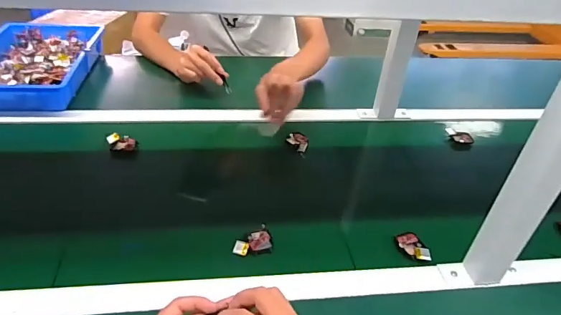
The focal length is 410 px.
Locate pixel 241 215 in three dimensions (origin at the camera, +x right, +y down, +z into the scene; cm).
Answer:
(-13.3, 19.6, 140.0)

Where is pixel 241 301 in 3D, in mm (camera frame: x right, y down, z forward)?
(-40, 149, 426)

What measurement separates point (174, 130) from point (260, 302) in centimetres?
90.6

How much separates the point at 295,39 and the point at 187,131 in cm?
42.2

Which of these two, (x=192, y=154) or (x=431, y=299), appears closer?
(x=431, y=299)

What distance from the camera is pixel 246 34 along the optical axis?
1142 mm

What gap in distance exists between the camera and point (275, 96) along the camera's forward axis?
0.758m

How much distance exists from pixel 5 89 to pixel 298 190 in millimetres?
855

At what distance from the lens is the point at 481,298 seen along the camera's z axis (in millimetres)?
564

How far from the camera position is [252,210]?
1.406 metres

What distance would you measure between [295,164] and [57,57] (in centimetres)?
74.1

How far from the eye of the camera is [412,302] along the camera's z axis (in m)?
0.561

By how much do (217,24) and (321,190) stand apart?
60.2cm

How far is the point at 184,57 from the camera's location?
896 millimetres

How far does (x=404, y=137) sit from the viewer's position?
0.919 meters

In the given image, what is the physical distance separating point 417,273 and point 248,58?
842mm

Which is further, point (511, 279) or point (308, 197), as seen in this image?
point (308, 197)

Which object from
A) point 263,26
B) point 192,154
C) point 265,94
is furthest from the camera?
point 192,154

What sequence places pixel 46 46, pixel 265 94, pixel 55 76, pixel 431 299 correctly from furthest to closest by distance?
pixel 46 46 > pixel 55 76 > pixel 265 94 > pixel 431 299

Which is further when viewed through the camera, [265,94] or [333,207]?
[333,207]

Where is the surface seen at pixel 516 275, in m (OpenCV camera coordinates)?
(0.339, 0.171, 0.592)

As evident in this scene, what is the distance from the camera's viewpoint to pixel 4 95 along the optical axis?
81.1 cm

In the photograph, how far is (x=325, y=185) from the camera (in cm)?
133.3
